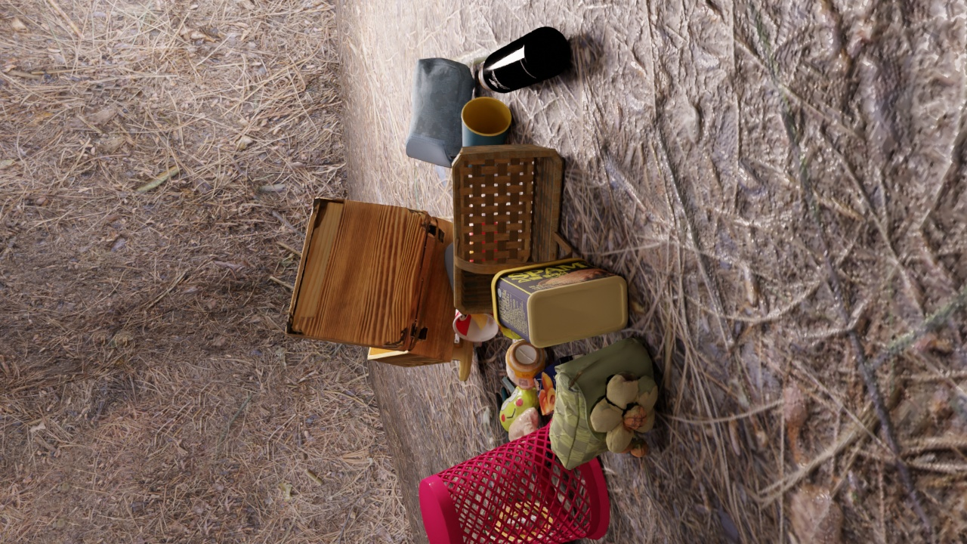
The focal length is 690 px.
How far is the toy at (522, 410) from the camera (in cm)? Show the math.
Edges: (518, 386), (518, 438)
Real size parallel to the image plane ≈ 8.6 cm
Size in pixels = 438 - 386 = 52 px
Distance from the camera = focal length * real size / size in pixels = 690 * 8.6 / 52 = 114.1 cm
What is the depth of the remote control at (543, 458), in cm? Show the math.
Edges: (533, 432), (550, 485)
Real size parallel to the image plane ≈ 9.3 cm
Size in pixels = sqrt((550 - 533)^2 + (485 - 432)^2) = 56 px
Distance from the camera = focal length * real size / size in pixels = 690 * 9.3 / 56 = 114.6 cm
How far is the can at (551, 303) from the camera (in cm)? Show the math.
Edges: (492, 314), (627, 291)
Real size parallel to the image plane ≈ 16.5 cm
Size in pixels = sqrt((627 - 492)^2 + (314 - 291)^2) = 137 px
Distance from the camera = focal length * real size / size in pixels = 690 * 16.5 / 137 = 83.1 cm
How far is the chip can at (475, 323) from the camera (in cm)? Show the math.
Edges: (447, 249), (496, 335)
Real size parallel to the image plane ≈ 16.1 cm
Size in pixels = sqrt((496 - 447)^2 + (335 - 249)^2) = 99 px
Distance from the camera = focal length * real size / size in pixels = 690 * 16.1 / 99 = 112.2 cm
